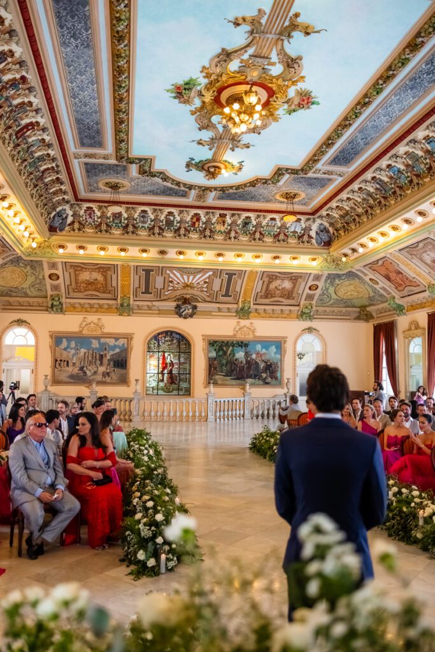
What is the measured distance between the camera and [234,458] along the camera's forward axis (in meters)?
12.0

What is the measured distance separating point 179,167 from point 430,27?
711 cm

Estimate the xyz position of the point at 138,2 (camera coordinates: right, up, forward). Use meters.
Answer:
(-1.18, 4.83, 7.86)

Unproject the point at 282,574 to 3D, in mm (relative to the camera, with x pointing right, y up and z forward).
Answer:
(629, -2408, 5098)

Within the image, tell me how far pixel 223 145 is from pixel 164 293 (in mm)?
10252

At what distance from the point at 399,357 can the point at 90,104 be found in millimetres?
15748

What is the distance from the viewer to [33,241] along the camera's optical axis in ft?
56.8

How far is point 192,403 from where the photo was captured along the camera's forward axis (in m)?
20.7

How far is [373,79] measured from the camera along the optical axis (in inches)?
386

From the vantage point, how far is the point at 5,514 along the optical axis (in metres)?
6.75

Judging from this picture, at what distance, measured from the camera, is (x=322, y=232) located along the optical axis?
19172 mm

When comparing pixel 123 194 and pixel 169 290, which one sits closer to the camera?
pixel 123 194

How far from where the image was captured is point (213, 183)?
49.7 ft

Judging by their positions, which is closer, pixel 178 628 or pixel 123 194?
pixel 178 628

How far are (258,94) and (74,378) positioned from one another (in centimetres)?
1471

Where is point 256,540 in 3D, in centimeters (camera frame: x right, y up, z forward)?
(46, -250, 614)

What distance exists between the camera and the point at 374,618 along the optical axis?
1.14 metres

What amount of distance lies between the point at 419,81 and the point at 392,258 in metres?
8.88

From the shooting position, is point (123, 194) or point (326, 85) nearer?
point (326, 85)

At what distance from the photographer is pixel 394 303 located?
20.9m

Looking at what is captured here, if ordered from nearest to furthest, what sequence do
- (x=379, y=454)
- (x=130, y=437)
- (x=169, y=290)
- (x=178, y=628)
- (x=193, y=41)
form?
1. (x=178, y=628)
2. (x=379, y=454)
3. (x=193, y=41)
4. (x=130, y=437)
5. (x=169, y=290)

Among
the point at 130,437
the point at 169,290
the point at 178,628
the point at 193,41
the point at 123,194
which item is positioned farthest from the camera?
the point at 169,290

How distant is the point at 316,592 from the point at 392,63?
396 inches
